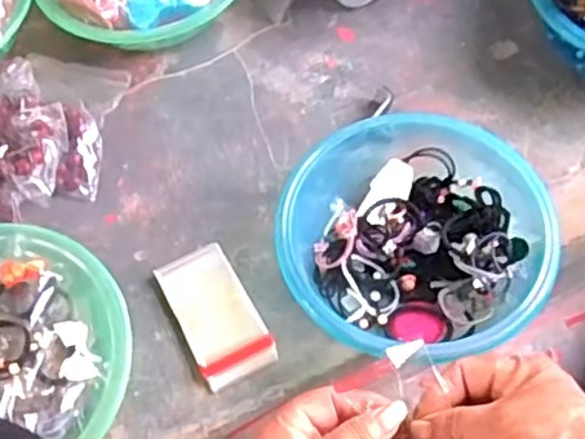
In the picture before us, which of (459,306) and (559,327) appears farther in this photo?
(559,327)

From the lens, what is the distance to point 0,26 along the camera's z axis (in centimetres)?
73.8

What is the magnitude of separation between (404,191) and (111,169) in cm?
28.9

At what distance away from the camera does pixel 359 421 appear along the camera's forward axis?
40.3 centimetres

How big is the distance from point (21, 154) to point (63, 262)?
13.6 cm

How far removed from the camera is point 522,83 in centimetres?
78.8

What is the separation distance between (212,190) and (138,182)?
0.07 meters

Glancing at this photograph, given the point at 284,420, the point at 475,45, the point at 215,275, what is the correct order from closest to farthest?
the point at 284,420
the point at 215,275
the point at 475,45

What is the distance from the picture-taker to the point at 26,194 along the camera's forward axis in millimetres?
700

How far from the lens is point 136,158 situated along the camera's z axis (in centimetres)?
75.4

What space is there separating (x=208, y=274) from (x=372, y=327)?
0.15 meters

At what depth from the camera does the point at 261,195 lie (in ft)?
2.40

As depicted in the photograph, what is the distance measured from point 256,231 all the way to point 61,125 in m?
0.22

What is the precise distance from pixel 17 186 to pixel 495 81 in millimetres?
493

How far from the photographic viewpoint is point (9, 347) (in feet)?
1.98

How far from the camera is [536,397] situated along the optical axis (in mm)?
385

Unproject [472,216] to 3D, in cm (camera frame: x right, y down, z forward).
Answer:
(16.0, -0.3, 67.7)

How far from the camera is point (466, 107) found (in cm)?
77.0

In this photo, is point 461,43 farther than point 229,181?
Yes

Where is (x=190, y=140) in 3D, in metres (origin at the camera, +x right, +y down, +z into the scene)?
(-0.104, -0.081, 0.766)

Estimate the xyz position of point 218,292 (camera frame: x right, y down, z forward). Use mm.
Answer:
(-66, 65, 672)

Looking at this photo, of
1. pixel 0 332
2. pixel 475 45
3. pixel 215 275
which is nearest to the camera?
pixel 0 332
